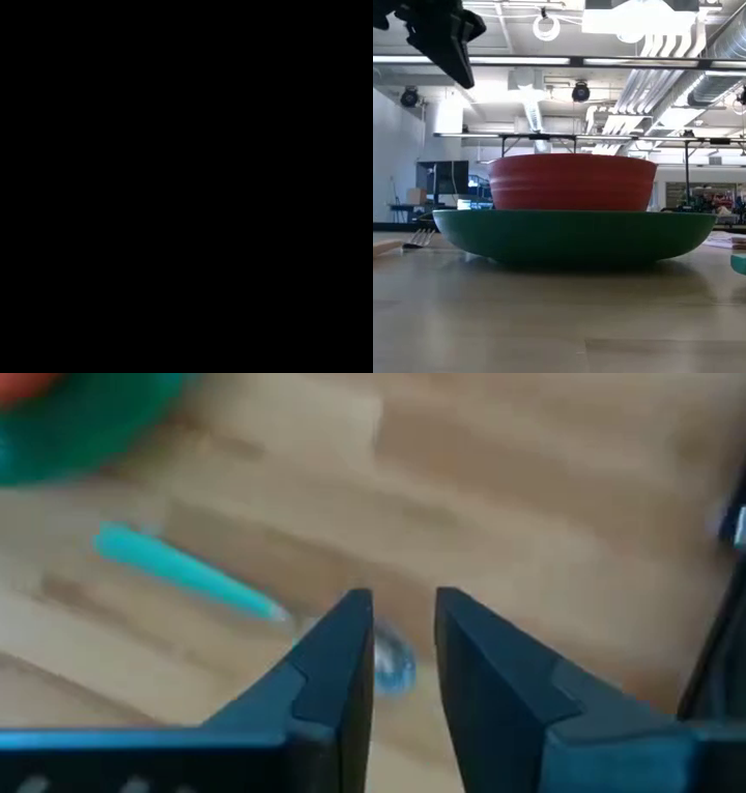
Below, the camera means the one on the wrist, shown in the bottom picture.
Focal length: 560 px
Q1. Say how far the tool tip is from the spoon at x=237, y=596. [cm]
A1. Looks like 22.5 cm.

